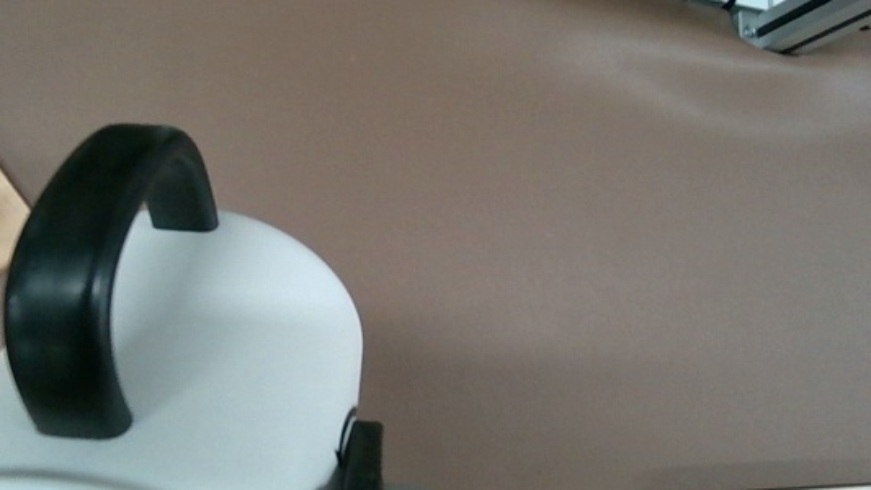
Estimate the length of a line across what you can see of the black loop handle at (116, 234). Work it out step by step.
Real size: about 5.5 cm
Endpoints: (34, 423), (163, 127)
Size in the image = sqrt((163 - 34)^2 + (423 - 127)^2) = 323 px
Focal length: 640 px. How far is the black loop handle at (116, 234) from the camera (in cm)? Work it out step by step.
Distance from the camera = focal length * real size / size in the image = 640 * 5.5 / 323 = 10.9 cm
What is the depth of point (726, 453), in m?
0.54
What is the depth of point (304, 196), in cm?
47.9
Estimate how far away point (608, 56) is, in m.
0.56
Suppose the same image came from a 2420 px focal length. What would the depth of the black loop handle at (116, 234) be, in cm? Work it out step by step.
Distance from the camera = focal length * real size / size in the image = 2420 * 5.5 / 323 = 41.2 cm
